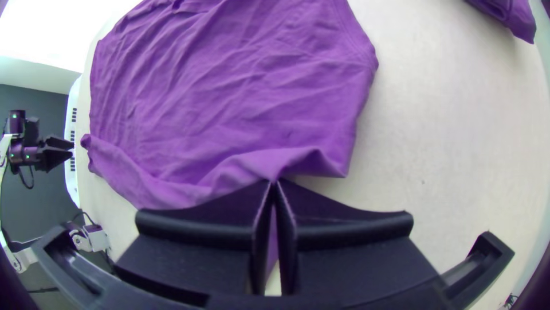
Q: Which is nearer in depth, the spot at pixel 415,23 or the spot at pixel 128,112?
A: The spot at pixel 415,23.
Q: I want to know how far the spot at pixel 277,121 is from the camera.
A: Around 0.164 meters.
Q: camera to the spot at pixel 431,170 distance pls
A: Around 0.125 meters.
